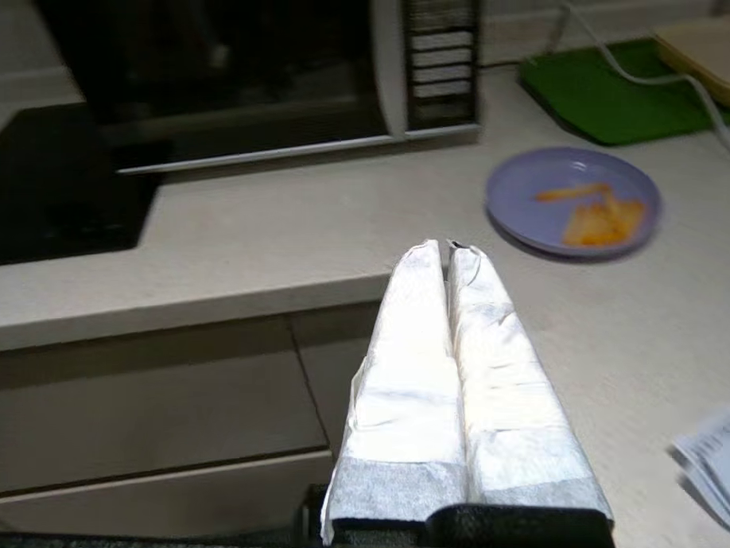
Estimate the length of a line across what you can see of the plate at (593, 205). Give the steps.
Physical size ≈ 19.6 cm
Edge pixels: (486, 189), (659, 215)
Size in the image = sqrt((659 - 486)^2 + (215 - 189)^2) = 175 px
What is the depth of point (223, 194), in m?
0.686
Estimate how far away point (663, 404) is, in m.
0.424
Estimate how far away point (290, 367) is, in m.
0.668
